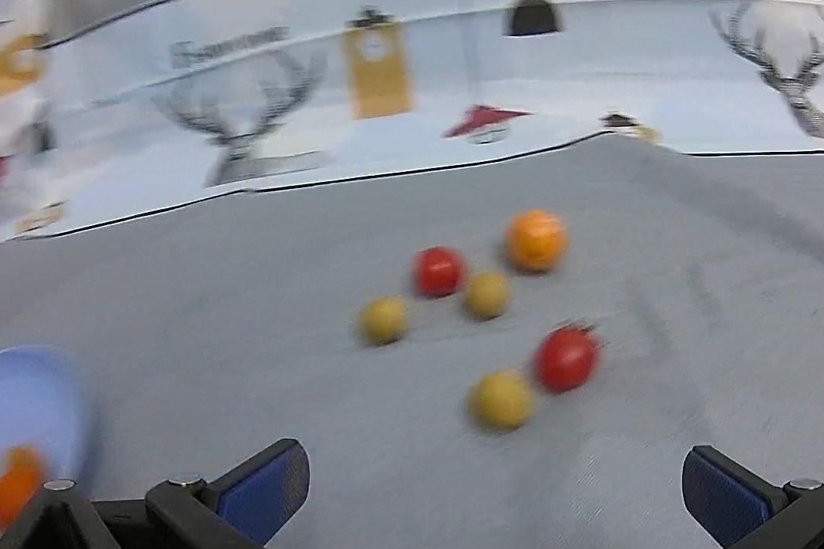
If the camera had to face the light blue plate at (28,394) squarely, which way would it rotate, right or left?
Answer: left
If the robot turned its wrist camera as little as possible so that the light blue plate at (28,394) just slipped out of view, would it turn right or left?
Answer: right
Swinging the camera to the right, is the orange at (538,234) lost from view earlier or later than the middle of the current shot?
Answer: later
